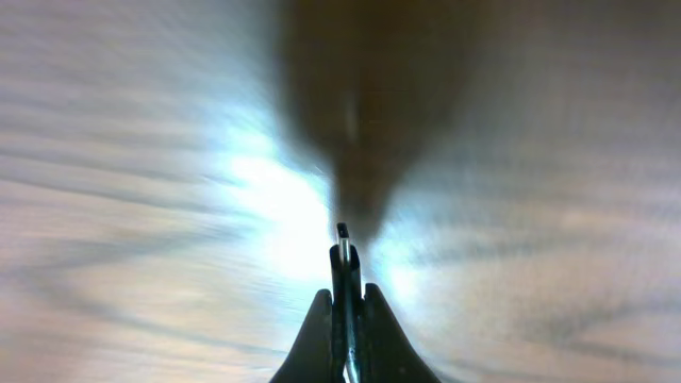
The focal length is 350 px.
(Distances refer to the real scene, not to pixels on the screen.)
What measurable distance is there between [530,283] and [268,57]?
0.10 meters

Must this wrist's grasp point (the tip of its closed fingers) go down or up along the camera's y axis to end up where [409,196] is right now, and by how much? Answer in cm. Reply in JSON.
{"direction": "up", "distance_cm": 3.3}

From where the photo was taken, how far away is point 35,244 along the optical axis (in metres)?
0.12

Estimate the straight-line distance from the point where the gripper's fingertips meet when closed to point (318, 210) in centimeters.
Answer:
3.0

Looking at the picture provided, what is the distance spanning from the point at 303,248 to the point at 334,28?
0.213ft

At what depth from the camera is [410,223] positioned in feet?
0.33

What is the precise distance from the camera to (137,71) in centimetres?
7.9

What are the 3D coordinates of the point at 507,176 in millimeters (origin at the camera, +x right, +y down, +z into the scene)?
(44, -3, 88)

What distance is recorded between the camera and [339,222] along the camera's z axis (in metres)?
0.10

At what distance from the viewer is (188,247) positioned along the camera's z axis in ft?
0.37

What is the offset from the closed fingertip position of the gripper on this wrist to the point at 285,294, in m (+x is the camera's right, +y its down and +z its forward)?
(-0.018, 0.002, 0.028)

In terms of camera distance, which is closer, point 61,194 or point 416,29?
point 416,29

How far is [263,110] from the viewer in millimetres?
83

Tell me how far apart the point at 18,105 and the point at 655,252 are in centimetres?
17.8

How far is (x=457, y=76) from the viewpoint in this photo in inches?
2.95

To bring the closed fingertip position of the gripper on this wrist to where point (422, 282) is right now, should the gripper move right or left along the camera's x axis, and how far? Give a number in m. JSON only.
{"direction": "right", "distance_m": 0.029}

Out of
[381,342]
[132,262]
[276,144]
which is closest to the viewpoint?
[381,342]

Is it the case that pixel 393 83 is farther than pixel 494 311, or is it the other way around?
pixel 494 311

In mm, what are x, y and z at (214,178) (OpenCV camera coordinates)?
(-34, -3, 96)

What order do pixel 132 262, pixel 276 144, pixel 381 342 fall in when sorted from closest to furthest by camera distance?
pixel 381 342
pixel 276 144
pixel 132 262

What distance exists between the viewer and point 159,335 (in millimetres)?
145

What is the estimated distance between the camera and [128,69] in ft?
0.26

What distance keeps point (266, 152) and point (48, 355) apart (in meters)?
0.17

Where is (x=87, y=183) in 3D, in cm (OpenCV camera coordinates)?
(-7.2, -0.2, 9.9)

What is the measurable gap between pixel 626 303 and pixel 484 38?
0.10 metres

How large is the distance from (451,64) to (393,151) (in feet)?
0.08

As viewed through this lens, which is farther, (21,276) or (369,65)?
(21,276)
